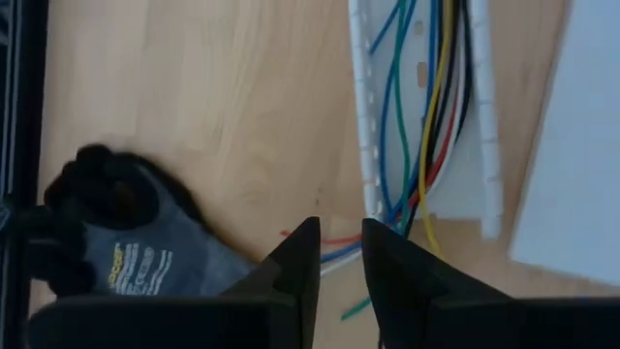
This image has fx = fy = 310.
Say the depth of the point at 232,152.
It's roughly 219 mm from the lens.

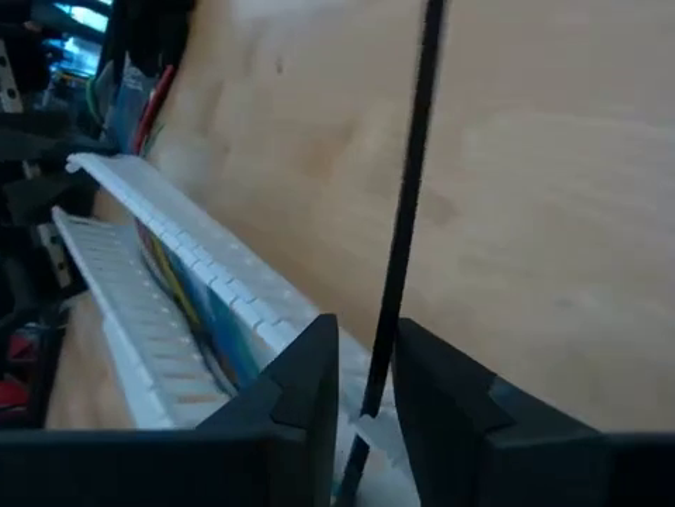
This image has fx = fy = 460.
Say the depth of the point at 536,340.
It's roughly 134 mm from the lens.

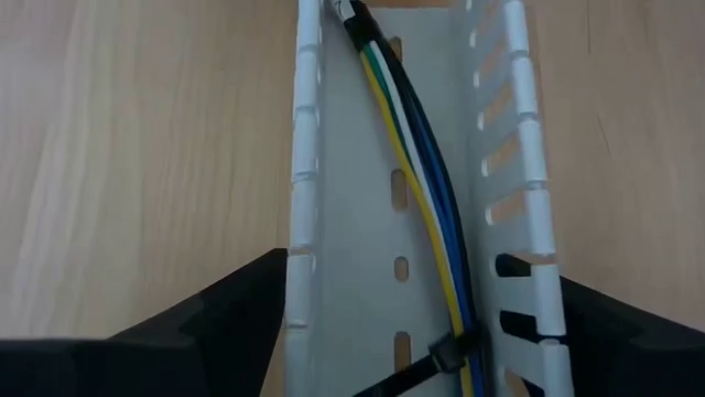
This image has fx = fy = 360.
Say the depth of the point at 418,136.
It's roughly 110 mm from the lens.

